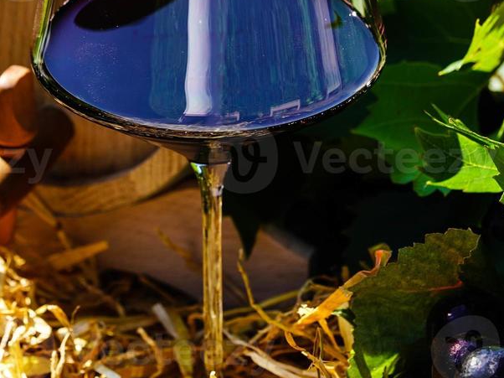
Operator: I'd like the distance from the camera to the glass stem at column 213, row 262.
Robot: Around 49.3 centimeters
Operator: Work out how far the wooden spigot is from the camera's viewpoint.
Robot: Around 54.5 centimeters
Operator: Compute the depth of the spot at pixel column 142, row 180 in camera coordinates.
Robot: Around 56.0 centimeters
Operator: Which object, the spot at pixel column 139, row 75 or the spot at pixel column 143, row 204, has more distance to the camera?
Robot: The spot at pixel column 143, row 204
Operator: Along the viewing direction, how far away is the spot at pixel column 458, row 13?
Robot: Around 55.0 centimeters
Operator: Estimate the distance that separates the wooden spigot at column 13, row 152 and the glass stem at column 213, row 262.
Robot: Around 8.2 centimeters
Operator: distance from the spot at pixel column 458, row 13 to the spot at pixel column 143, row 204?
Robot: Around 11.4 centimeters
